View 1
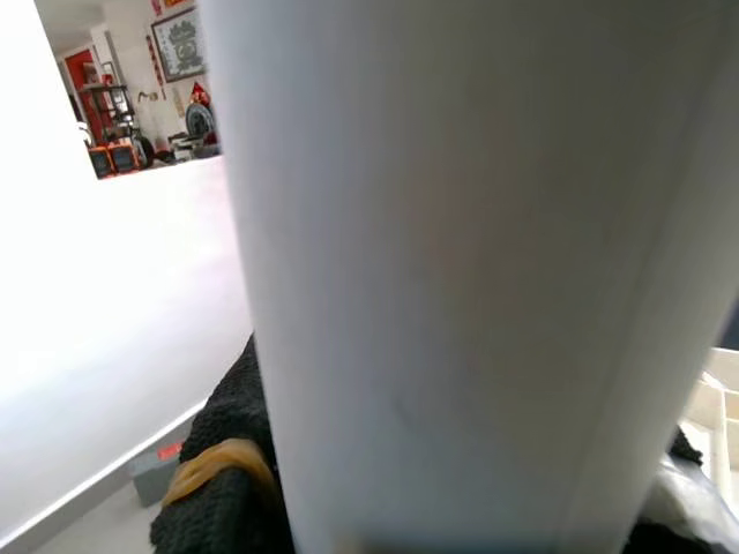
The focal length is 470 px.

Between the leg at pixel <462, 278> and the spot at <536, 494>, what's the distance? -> They're about 0.033 m apart.
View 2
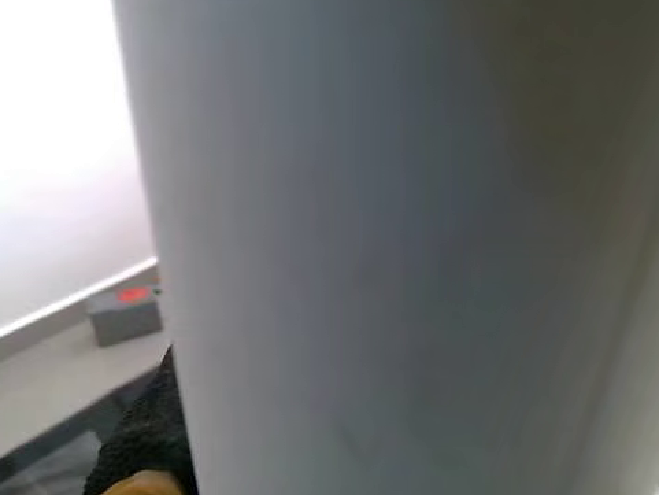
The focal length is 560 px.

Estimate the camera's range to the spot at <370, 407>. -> Approximately 0.051 m.
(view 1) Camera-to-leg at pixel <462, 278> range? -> 0.047 m, roughly.
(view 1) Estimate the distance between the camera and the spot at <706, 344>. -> 0.056 m from the camera.
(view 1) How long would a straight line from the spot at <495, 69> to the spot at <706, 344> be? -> ~0.043 m
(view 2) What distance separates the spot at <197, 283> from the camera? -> It's 0.053 m away.
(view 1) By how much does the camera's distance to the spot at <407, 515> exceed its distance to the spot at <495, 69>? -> 0.022 m more distance.
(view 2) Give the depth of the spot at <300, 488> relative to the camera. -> Estimated at 0.057 m.
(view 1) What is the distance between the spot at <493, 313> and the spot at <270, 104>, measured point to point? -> Around 0.031 m.
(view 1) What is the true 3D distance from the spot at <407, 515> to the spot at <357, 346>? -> My estimate is 0.027 m.
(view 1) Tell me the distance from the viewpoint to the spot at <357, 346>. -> 0.053 m, roughly.
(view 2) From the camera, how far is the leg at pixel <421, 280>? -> The leg at pixel <421, 280> sits about 0.046 m away.
